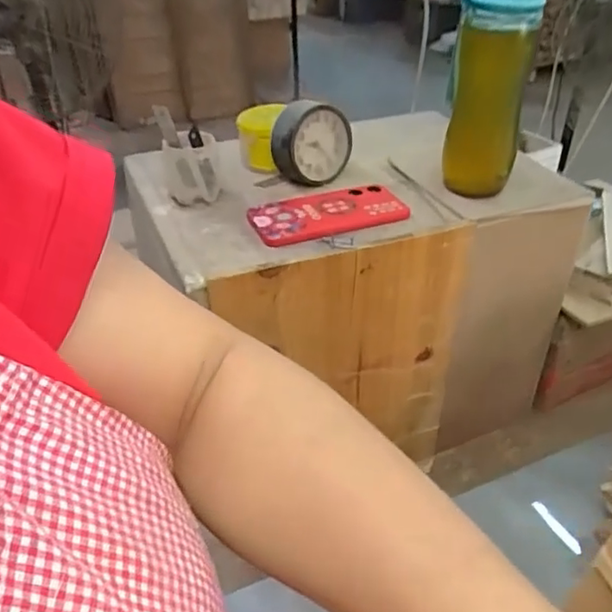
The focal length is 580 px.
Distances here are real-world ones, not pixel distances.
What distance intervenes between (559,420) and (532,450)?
6.1 centimetres

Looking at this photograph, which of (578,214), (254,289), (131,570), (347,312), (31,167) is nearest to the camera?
(131,570)

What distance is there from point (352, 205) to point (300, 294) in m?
0.132

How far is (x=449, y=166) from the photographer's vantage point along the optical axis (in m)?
0.676

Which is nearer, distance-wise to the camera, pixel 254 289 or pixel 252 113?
pixel 254 289

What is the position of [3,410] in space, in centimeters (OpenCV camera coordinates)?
(-8.9, 3.1, 17.4)

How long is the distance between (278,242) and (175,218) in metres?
0.129

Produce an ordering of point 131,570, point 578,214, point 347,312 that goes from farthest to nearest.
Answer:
point 578,214 > point 347,312 > point 131,570

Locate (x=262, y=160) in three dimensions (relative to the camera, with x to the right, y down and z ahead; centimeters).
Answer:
(-5.3, -17.9, 70.8)

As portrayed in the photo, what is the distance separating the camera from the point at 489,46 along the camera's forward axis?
1.854 ft

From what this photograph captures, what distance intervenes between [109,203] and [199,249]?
0.341 m

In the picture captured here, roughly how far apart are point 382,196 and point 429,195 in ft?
0.215

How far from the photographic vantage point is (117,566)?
6.92 inches

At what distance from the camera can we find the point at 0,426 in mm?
171

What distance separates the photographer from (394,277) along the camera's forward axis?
1.933 ft

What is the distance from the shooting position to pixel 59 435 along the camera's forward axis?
0.612ft

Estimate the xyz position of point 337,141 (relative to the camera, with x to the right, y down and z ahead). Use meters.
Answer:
(0.038, -0.194, 0.673)

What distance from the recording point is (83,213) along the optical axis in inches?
8.60

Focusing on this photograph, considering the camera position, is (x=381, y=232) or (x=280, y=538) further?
(x=381, y=232)

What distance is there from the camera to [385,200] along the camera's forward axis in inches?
24.56

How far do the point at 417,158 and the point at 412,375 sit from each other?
0.274 meters

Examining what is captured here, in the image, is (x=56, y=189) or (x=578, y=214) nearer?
(x=56, y=189)

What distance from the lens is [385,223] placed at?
0.610 meters
